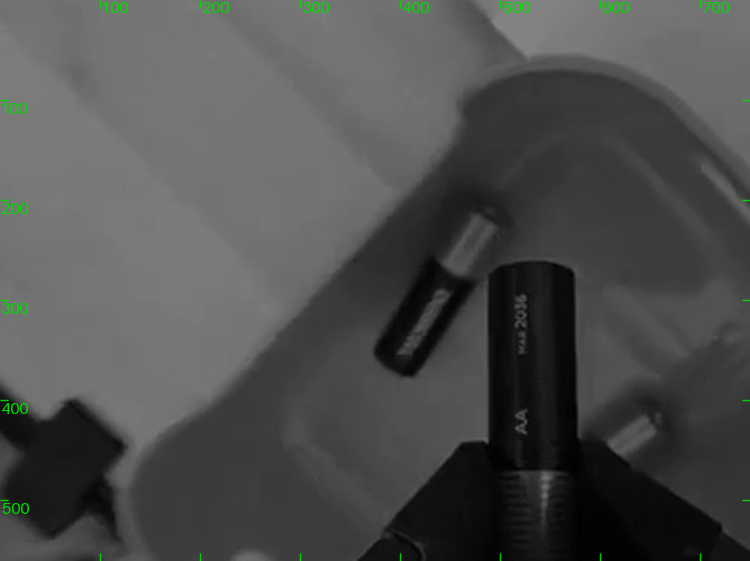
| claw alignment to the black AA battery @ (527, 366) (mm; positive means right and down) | [-2, -19] |
